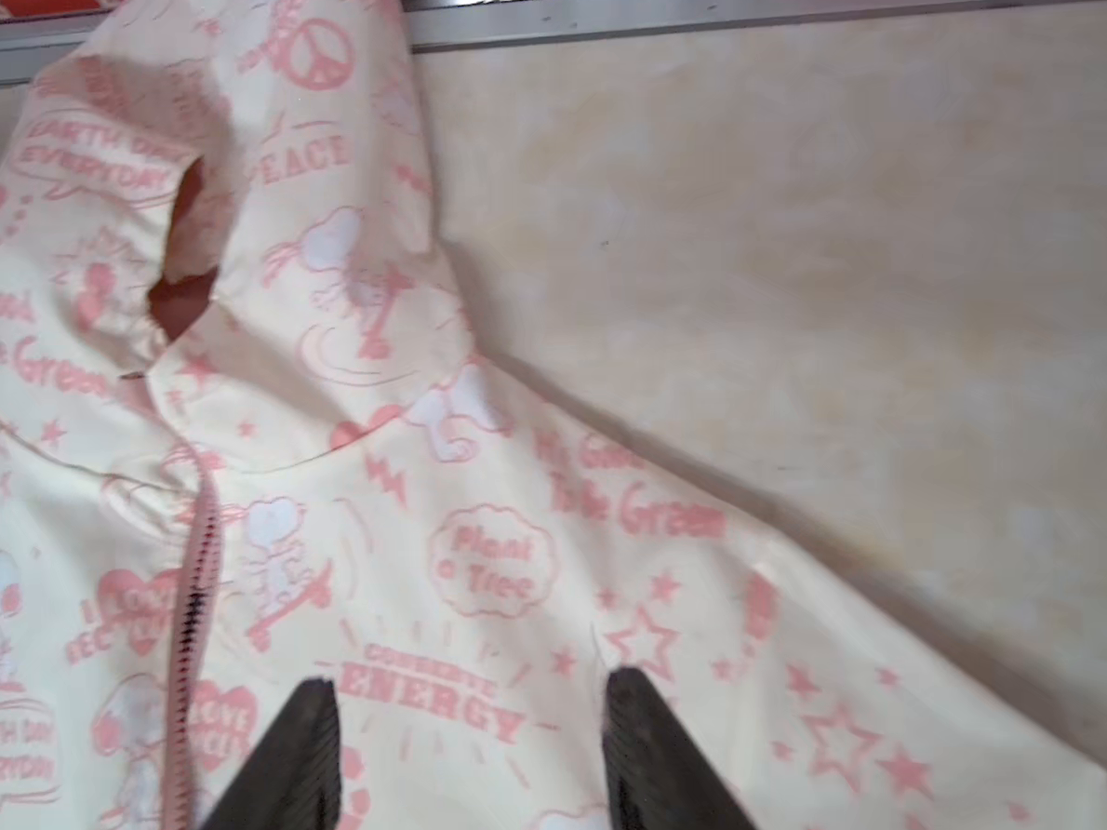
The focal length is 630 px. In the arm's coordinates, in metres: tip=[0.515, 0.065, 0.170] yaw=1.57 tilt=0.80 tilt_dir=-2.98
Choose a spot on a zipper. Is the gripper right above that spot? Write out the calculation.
Zipper: at (200, 574)
Where the gripper would land: (528, 656)
Gap right in the image ≈ -0.138 m
Gap up in the image ≈ 0.027 m
Image right, in the arm's axes = (cos(yaw), sin(yaw)) = (cos(1.57), sin(1.57)) = (0.001, 1.000)
Image up, in the arm's axes = (-sin(yaw), cos(yaw)) = (-1.000, 0.001)
Move = gap right · image right + gap up · image up = -0.138 · (0.001, 1.000) + 0.027 · (-1.000, 0.001) = (-0.027, -0.138) m
New position = tip + move = (0.515, 0.065) + (-0.027, -0.138) = (0.488, -0.073) m
Length of the move = √((-0.027)² + (-0.138)²) = 0.141 m
Lined up (within 0.02 m)? 0.141 ≥ 0.02, so no
